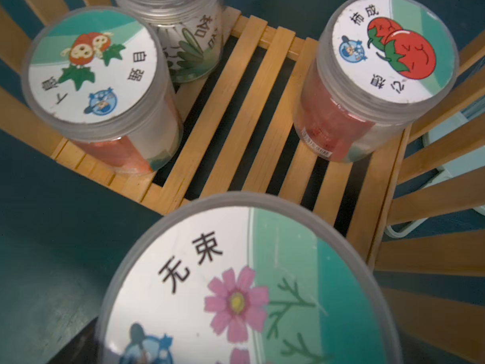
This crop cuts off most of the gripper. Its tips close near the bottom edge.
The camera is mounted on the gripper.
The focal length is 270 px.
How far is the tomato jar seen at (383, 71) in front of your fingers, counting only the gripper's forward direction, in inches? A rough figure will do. Around 4 inches
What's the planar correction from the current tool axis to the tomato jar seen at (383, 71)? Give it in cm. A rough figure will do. 9 centimetres right, 7 centimetres up
